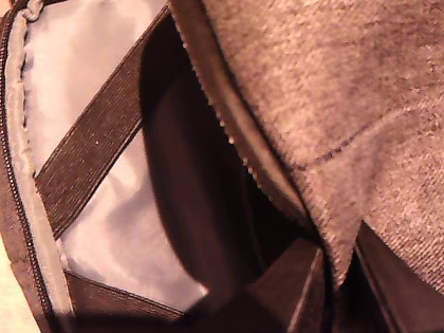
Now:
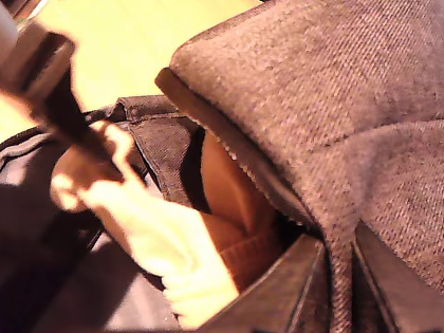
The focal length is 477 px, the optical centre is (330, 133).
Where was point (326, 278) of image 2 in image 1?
on the gripper
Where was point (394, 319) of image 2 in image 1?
on the gripper
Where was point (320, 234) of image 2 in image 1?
on the gripper
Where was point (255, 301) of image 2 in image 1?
on the gripper
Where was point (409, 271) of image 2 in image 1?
on the gripper
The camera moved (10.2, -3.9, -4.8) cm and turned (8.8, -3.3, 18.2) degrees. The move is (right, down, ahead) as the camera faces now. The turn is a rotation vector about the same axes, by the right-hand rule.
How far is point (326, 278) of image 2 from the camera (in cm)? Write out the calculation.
Same point in image 1: it moves with the camera, so can't triangulate
Depth ≈ 11.0 cm
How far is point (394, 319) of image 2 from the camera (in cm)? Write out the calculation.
Same point in image 1: it moves with the camera, so can't triangulate
Depth ≈ 8.1 cm
